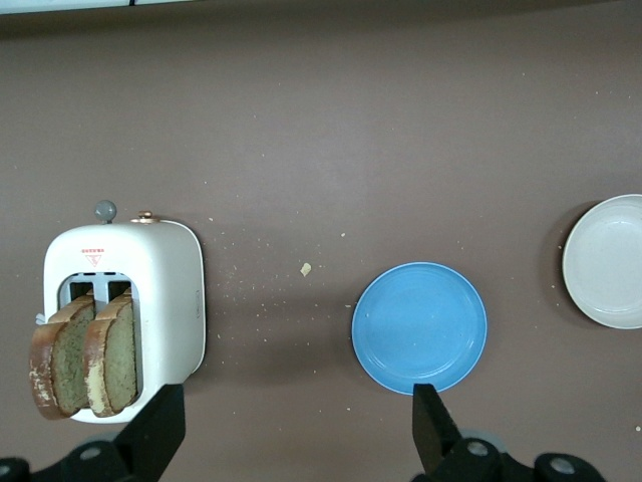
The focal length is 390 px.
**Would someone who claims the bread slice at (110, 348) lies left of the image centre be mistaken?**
no

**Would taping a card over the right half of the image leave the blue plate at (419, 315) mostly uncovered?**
no

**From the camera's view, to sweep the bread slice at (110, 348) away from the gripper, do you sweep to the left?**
yes

